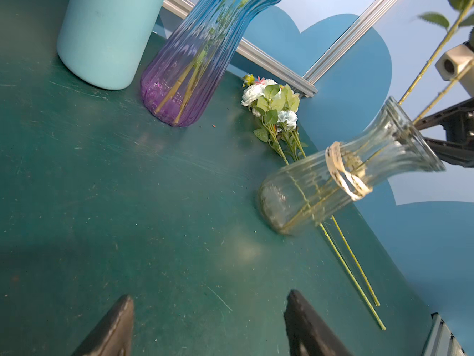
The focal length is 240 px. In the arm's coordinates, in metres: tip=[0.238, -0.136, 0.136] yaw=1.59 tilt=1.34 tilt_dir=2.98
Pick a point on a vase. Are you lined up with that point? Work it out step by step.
Vase: at (182, 75)
Where the gripper would land, going straight down: (106, 349)
Offset right in the image ≈ -0.005 m (measured in the arm's xy plane; from this camera angle, the point appears right of the landing spot)
Offset up in the image ≈ 0.257 m
Image right, in the arm's axes = (cos(yaw), sin(yaw)) = (cos(1.59), sin(1.59)) = (-0.019, 1.000)
Image up, in the arm's axes = (-sin(yaw), cos(yaw)) = (-1.000, -0.019)
Move = offset right · image right + offset up · image up = -0.005 · (-0.019, 1.000) + 0.257 · (-1.000, -0.019) = (-0.257, -0.010) m
Target = tip + move = (0.238, -0.136) + (-0.257, -0.010) = (-0.019, -0.146) m
Length of the move = √((-0.257)² + (-0.010)²) = 0.257 m
Lined up (within 0.02 m)? 0.257 ≥ 0.02, so no
